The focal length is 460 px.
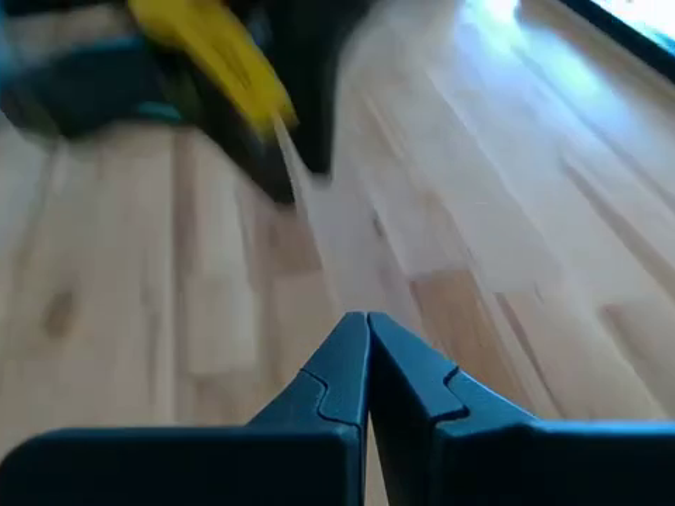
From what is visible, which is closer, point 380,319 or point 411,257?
point 380,319

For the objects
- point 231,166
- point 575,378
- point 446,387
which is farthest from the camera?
point 231,166

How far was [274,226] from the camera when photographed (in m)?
0.29

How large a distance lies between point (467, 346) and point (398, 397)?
17.1 centimetres

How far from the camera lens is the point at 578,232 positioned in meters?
0.28

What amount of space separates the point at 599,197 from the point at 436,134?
0.393 ft

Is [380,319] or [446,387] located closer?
[446,387]

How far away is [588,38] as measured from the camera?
433 mm

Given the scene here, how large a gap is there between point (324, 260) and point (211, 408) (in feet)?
0.34

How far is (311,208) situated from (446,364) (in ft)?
0.76

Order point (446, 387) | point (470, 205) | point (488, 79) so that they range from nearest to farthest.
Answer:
point (446, 387) < point (470, 205) < point (488, 79)

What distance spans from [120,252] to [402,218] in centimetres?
18.0

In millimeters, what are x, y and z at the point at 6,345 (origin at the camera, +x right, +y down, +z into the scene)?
(-181, 50, 242)

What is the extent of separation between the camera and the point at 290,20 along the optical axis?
186mm

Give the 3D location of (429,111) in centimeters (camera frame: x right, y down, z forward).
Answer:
(7.3, -11.3, 36.7)

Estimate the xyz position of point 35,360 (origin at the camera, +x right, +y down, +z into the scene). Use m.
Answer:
(-0.160, 0.057, 0.236)

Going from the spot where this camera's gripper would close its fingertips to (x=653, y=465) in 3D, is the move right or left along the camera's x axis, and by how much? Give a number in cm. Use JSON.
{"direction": "right", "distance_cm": 1.6}

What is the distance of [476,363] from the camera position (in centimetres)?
22.7

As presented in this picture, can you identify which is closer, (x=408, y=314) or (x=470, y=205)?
(x=408, y=314)

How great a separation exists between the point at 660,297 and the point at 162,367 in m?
0.27

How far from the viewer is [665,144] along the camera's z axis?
330 millimetres

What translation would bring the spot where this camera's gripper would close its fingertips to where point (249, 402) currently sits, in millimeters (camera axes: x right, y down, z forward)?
(-50, 53, 109)

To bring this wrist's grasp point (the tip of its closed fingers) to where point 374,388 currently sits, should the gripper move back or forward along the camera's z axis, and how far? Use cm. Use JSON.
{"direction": "back", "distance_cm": 2.1}

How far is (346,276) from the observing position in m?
0.27

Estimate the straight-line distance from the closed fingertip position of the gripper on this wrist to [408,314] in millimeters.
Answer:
142

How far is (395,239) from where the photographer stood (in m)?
0.28

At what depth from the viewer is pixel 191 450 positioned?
0.110ft
